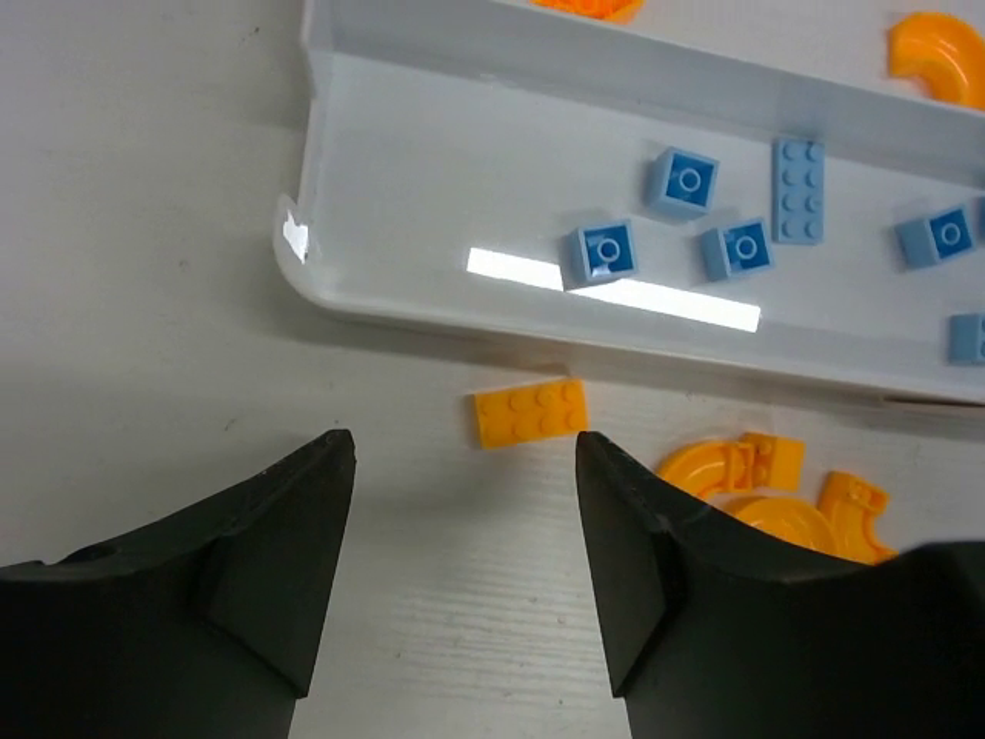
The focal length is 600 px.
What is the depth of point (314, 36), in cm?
14.0
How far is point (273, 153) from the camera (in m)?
0.167
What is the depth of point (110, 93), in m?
0.159
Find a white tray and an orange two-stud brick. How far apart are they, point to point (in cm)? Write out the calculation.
White tray: at (439, 173), depth ≈ 17.3 cm
Orange two-stud brick: at (534, 411), depth ≈ 17.3 cm
Gap in the image plane ≈ 7.4 cm
Depth gap = 17.3 - 17.3 = 0.0 cm
Total distance = √(gap in the image plane² + depth gap²) = √(7.4² + 0.0²) = 7.4 cm
